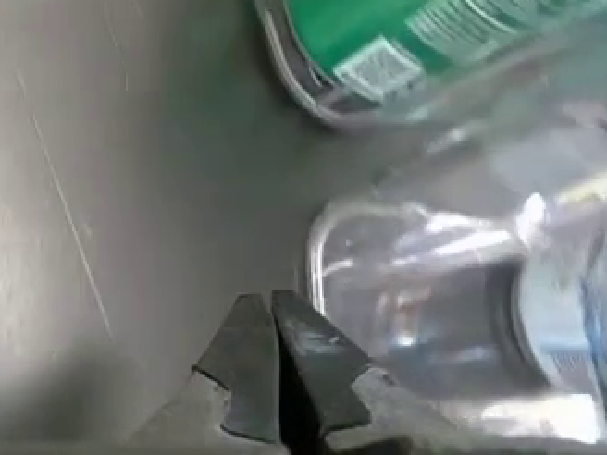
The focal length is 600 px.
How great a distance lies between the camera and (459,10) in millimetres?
167

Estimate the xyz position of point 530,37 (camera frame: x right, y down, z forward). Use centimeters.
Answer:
(6.0, -5.2, 17.4)

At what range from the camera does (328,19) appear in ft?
0.59

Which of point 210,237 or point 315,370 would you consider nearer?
point 315,370

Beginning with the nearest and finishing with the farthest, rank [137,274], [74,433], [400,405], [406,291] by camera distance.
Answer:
1. [400,405]
2. [74,433]
3. [137,274]
4. [406,291]

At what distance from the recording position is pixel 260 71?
0.20 metres

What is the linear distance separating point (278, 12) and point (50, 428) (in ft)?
0.46

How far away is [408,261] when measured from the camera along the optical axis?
208mm

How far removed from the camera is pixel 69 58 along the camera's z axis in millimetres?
153

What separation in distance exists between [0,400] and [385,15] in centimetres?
14.0

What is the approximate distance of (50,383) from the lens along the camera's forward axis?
12.8 cm

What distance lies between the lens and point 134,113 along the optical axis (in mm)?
162

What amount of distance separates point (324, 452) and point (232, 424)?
11mm

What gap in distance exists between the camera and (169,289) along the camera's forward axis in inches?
6.08

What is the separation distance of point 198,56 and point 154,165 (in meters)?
0.04

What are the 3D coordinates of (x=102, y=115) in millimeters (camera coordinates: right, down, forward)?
(-54, -30, 155)

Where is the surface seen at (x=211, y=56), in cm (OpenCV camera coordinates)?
(-2.9, -5.4, 18.6)

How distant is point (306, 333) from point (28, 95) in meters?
0.10

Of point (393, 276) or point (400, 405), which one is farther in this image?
point (393, 276)

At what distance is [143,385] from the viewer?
0.14m

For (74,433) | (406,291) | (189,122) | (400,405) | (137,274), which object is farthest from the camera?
(406,291)

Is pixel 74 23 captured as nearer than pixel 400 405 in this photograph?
No
